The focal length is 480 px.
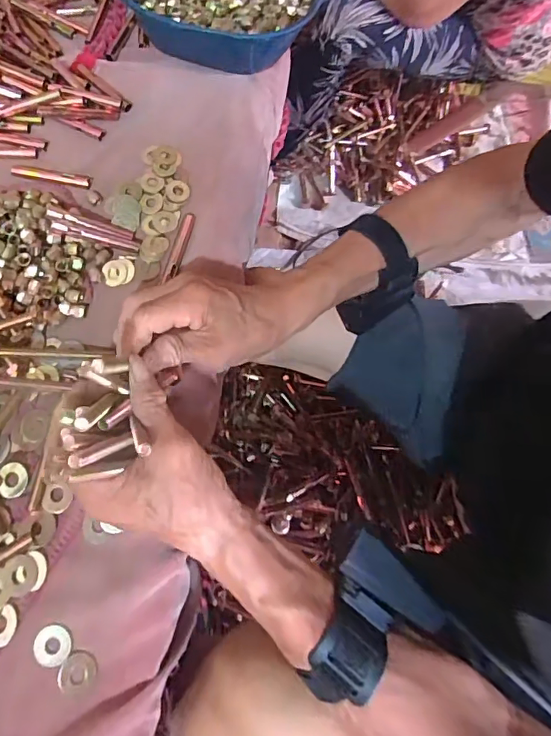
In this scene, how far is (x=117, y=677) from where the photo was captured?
36.8 cm

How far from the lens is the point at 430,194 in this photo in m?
0.403

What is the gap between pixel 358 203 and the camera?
0.996m

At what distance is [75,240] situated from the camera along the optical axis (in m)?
0.406

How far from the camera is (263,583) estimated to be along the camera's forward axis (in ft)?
1.100

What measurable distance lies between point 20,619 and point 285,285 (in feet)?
1.005

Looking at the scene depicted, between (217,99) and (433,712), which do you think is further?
(217,99)

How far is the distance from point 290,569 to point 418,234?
265mm

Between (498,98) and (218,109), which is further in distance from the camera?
(498,98)

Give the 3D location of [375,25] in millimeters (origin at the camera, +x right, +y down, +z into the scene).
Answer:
(131, -450, 578)

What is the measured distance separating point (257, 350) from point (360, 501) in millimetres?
417

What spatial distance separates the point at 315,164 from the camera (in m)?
0.980

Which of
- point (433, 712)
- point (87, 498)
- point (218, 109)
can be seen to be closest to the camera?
point (87, 498)

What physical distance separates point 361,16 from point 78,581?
26.71 inches

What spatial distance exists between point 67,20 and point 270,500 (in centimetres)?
67.6

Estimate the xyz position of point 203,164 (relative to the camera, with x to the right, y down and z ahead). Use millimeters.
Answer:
(-74, -214, 458)

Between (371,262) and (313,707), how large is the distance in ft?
0.984

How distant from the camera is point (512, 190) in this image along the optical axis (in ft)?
1.287

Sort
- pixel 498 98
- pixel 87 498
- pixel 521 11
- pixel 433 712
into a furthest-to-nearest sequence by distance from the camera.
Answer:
1. pixel 498 98
2. pixel 521 11
3. pixel 433 712
4. pixel 87 498

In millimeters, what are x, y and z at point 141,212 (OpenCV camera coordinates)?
(-131, -154, 431)

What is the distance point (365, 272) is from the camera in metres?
0.401

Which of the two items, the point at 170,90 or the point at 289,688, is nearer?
the point at 289,688

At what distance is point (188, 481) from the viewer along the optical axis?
0.320m
